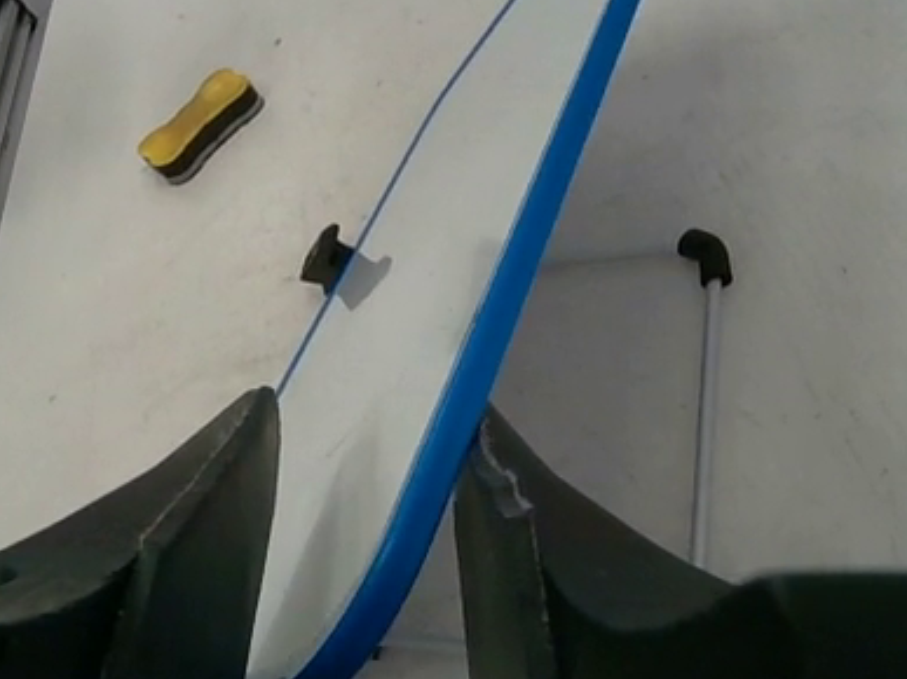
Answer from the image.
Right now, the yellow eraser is 395 mm from the gripper tips.
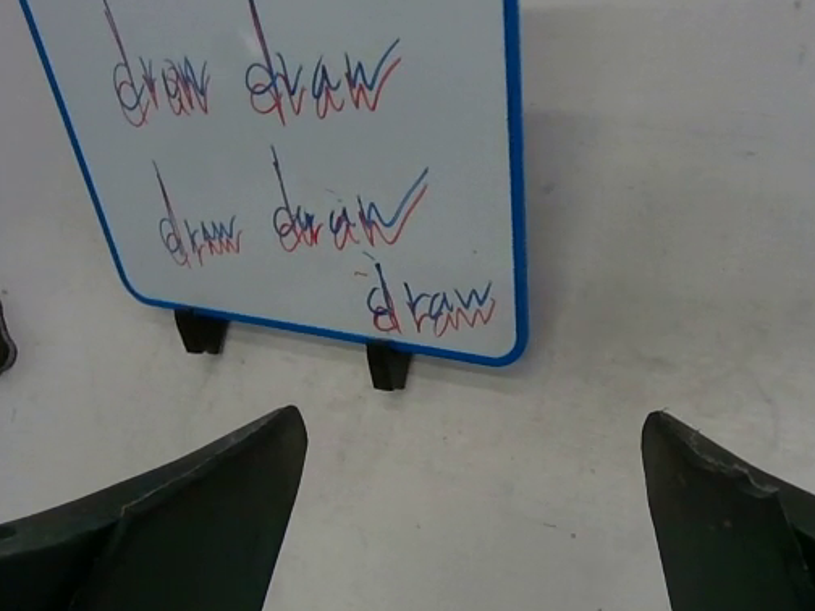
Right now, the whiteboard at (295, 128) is 236 mm from the gripper tips.
